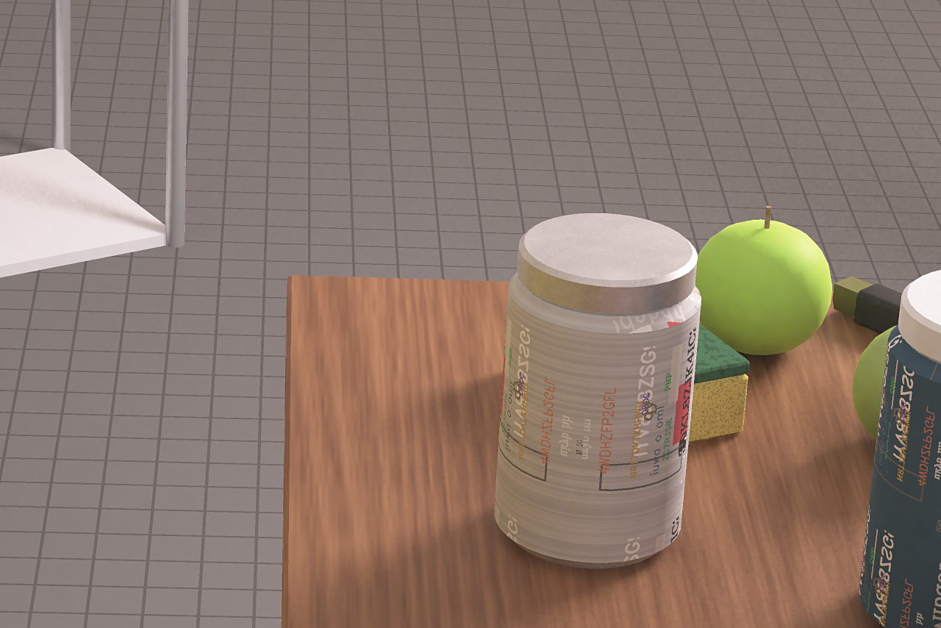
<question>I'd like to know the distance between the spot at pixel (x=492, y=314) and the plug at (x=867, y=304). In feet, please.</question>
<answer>0.6 feet</answer>
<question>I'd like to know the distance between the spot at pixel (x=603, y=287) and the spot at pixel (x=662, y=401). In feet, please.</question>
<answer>0.2 feet</answer>
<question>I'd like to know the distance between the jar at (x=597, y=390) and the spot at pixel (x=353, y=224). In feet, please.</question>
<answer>6.4 feet</answer>
